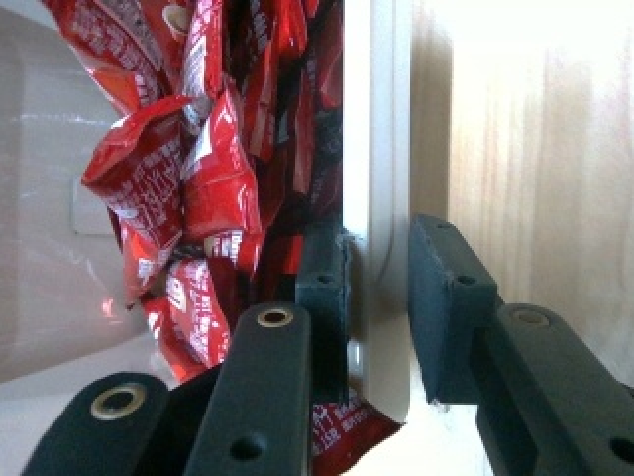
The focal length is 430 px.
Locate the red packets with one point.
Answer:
(189, 175)

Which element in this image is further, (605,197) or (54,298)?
(54,298)

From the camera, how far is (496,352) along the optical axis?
67mm

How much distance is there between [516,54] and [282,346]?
0.354ft

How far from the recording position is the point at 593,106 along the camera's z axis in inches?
4.12

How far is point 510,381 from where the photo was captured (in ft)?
0.201

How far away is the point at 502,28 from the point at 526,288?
0.076 metres

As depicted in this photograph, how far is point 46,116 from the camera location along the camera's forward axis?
15.1 cm

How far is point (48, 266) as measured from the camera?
0.503ft

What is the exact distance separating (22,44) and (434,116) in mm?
137

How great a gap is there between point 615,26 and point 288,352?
0.109m

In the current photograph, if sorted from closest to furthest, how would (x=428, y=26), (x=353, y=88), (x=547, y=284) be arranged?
(x=353, y=88)
(x=547, y=284)
(x=428, y=26)

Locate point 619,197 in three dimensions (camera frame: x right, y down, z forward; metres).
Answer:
(0.074, -0.010, 0.101)

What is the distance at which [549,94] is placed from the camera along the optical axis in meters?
0.114

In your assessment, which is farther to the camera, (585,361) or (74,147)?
(74,147)

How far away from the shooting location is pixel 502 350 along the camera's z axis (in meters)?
0.066

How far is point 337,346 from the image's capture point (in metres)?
0.079

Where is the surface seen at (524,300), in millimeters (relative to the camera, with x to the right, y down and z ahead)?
(60, 18, 121)
